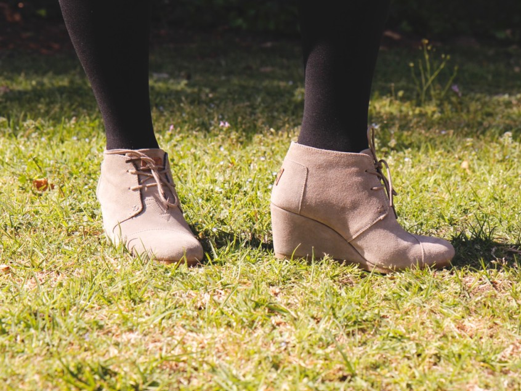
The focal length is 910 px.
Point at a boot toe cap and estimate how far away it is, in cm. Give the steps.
Location: (166, 245)
Endpoints: (127, 241), (203, 251)
Size in pixels = √((203 − 127)² + (251 − 241)²) = 77 px
Real size ≈ 9.6 cm
Distance = focal length × real size ÷ size in pixels = 910 × 9.6 ÷ 77 = 113.5 cm
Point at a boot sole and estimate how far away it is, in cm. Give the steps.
Location: (312, 241)
Endpoints: (271, 225), (391, 271)
Size in pixels = √((391 − 271)² + (271 − 225)²) = 129 px
Real size ≈ 16.4 cm
Distance = focal length × real size ÷ size in pixels = 910 × 16.4 ÷ 129 = 115.7 cm
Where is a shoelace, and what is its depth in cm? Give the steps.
Location: (380, 172)
Endpoints: (368, 130), (397, 217)
Size in pixels = √((397 − 368)² + (217 − 130)²) = 92 px
Real size ≈ 11.7 cm
Distance = focal length × real size ÷ size in pixels = 910 × 11.7 ÷ 92 = 115.7 cm
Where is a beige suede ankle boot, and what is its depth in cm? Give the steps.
Location: (344, 213)
Endpoints: (276, 178), (445, 265)
Size in pixels = √((445 − 276)² + (265 − 178)²) = 190 px
Real size ≈ 23.8 cm
Distance = focal length × real size ÷ size in pixels = 910 × 23.8 ÷ 190 = 114.0 cm
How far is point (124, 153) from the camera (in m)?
1.179
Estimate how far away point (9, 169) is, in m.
1.489
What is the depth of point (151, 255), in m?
1.140
